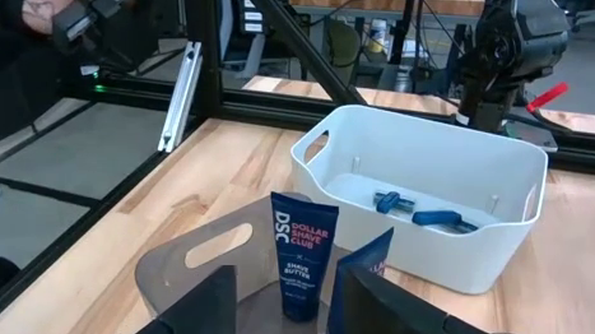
- TCP lateral offset to the dark blue tube @ (303, 218): right: 1.8cm
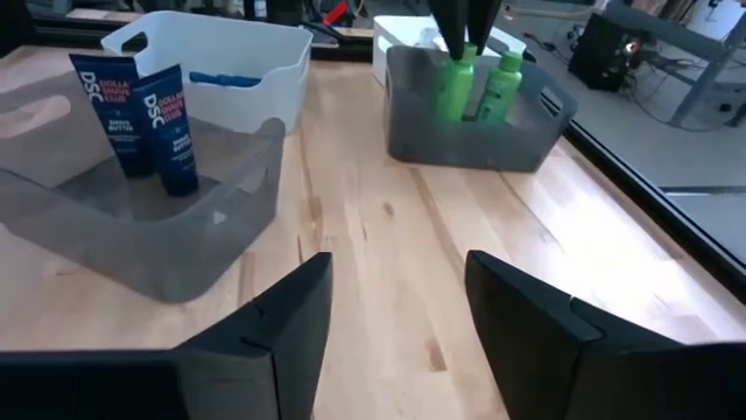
- TCP lateral offset to the grey tray @ (508, 146): right: 13.5cm
